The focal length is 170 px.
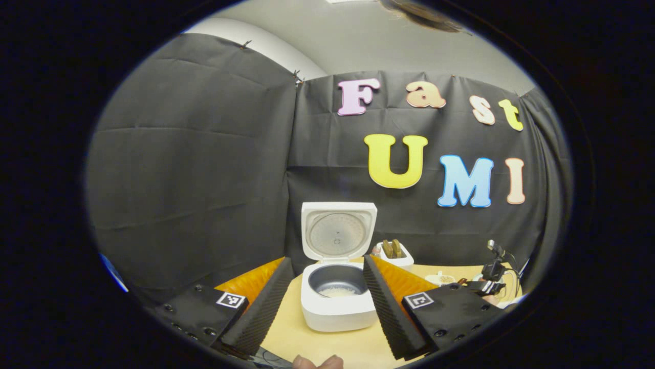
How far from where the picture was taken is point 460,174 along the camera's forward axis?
26.08 inches

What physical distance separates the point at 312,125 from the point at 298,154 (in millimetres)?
250

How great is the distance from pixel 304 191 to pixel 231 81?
3.046ft

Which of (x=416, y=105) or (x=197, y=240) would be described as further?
(x=416, y=105)

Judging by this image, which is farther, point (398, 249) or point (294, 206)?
point (294, 206)

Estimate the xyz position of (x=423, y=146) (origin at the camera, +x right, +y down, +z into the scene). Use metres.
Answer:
(0.526, -0.259, 0.764)

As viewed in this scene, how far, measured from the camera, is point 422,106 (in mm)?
749

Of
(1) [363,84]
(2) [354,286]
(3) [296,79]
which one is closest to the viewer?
(2) [354,286]

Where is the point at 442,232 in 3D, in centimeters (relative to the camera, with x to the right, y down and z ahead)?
(63.6, 27.7, 71.6)

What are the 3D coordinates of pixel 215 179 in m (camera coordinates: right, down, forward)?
(-0.533, -0.050, 0.643)

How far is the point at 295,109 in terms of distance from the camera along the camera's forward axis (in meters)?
1.153

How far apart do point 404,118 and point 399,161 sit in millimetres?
304

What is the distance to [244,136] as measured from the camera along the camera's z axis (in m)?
0.776

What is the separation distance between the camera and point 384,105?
0.860 metres

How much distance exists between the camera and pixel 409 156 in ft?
2.609

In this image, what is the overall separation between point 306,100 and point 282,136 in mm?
424

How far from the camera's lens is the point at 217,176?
2.142 ft

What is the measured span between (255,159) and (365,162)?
63.2 cm

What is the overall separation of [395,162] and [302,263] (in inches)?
38.90

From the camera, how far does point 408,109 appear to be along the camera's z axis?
31.20 inches

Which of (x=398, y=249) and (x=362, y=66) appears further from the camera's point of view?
(x=362, y=66)

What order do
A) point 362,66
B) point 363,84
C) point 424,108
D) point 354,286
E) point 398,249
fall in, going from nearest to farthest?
point 354,286 < point 398,249 < point 424,108 < point 363,84 < point 362,66

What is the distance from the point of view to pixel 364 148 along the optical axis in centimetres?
91.3
